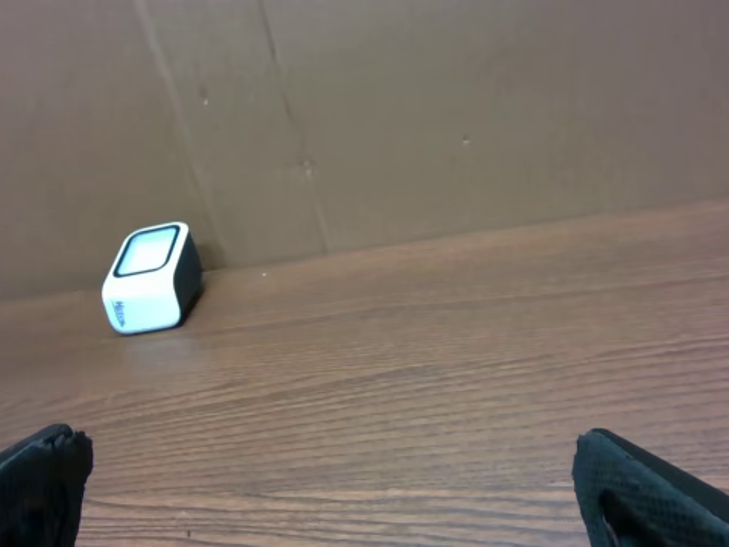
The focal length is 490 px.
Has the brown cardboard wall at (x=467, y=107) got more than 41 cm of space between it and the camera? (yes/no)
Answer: Yes.
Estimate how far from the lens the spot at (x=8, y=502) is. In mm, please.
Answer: 71 mm.
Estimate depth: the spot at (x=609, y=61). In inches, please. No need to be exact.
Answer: 20 in.
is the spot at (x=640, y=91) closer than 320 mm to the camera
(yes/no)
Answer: No.
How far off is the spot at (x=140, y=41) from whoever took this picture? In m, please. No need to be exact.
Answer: 0.56 m.
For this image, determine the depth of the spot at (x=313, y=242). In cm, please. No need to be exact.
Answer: 65 cm.
